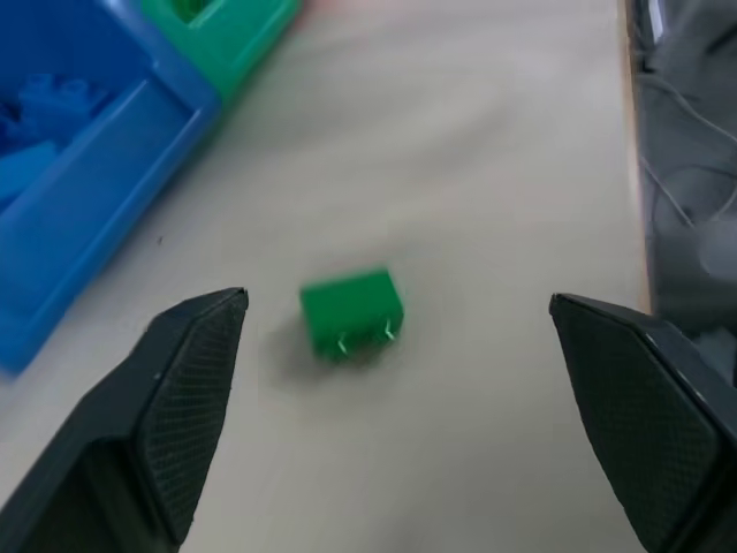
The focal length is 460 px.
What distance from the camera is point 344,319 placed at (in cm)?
14.4

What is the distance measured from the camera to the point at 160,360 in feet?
0.215

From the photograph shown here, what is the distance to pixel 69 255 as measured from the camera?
13.8 cm

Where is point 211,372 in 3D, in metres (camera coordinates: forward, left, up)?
(0.079, 0.027, -0.017)

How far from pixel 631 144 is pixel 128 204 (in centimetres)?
21.7

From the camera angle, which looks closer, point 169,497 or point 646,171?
point 169,497

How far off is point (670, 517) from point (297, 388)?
10.6 centimetres

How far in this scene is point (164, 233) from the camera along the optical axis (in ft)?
0.594

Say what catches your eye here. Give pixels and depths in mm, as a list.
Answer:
- green block [352, 310]: 146 mm

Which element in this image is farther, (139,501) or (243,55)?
(243,55)

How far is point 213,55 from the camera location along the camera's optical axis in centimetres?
18.4

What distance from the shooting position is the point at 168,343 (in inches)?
2.71

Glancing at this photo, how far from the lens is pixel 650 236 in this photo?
181mm

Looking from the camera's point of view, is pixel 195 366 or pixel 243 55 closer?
pixel 195 366

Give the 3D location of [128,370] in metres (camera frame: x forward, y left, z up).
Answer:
(0.064, 0.034, -0.013)

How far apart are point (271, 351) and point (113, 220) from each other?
67mm

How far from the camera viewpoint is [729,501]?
2.22 inches
